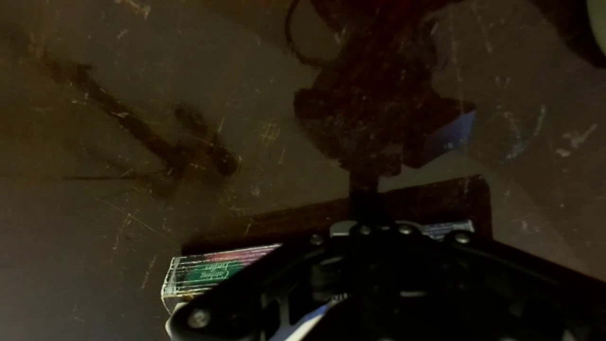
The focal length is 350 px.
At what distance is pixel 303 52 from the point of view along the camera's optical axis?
145 millimetres

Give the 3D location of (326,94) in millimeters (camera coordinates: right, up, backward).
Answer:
(9, 34, -153)

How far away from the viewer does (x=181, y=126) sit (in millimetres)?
170

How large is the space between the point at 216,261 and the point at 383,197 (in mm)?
99

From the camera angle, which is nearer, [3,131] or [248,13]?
[248,13]

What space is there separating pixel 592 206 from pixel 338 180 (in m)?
0.120

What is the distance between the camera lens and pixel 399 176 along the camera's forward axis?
0.168 metres

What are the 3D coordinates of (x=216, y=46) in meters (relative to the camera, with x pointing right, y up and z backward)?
(-0.038, 0.054, -0.148)

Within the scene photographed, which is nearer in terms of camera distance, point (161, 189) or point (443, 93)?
point (443, 93)

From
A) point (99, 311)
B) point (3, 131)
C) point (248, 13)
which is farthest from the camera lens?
point (99, 311)

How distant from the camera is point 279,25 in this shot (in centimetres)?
14.1

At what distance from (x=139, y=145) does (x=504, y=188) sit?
0.181 m

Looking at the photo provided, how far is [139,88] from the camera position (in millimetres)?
162

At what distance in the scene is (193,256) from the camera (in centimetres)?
20.3

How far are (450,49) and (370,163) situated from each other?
59mm

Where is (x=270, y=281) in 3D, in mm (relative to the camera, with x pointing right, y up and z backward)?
(-10, -31, -98)

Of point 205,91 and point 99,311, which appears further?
point 99,311

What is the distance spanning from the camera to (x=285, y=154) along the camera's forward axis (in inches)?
6.69

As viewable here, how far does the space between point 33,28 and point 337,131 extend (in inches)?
5.61

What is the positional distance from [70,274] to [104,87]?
0.148m

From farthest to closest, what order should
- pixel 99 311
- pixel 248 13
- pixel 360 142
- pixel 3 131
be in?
pixel 99 311, pixel 3 131, pixel 360 142, pixel 248 13

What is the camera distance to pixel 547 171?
158 millimetres

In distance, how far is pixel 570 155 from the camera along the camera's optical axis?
15.3 centimetres
